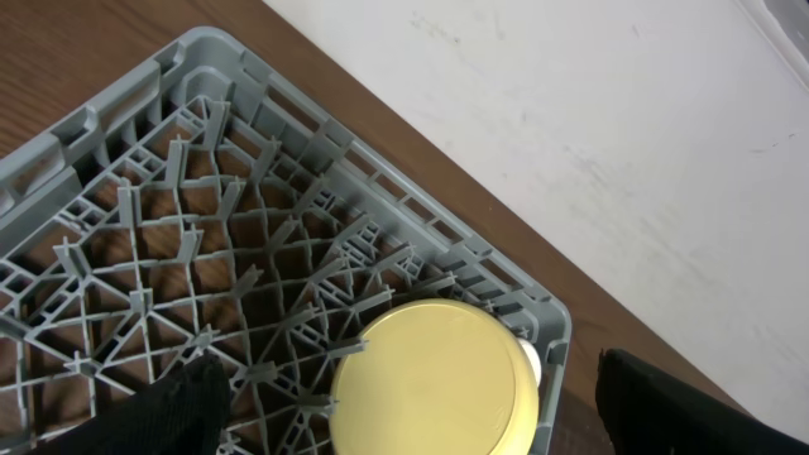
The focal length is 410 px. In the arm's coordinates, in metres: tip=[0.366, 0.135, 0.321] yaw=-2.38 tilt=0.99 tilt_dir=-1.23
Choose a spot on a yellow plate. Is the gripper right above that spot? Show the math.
Yellow plate: pixel (436, 393)
Spot straight below the gripper: (206, 395)
Offset right in the picture ≈ 0.159 m
Offset up in the picture ≈ 0.003 m
Picture right, in the arm's axes = (cos(yaw), sin(yaw)) = (cos(-2.38), sin(-2.38)) = (-0.724, -0.690)
Picture up, in the arm's axes = (-sin(yaw), cos(yaw)) = (0.690, -0.724)
Move = offset right × picture right + offset up × picture up = 0.159 × (-0.724, -0.690) + 0.003 × (0.690, -0.724) = (-0.113, -0.112) m
Target = tip + move = (0.366, 0.135) + (-0.113, -0.112) = (0.253, 0.023) m
Distance to move = √((-0.113)² + (-0.112)²) = 0.159 m
Lined up (within 0.02 m)? 0.159 ≥ 0.02, so no
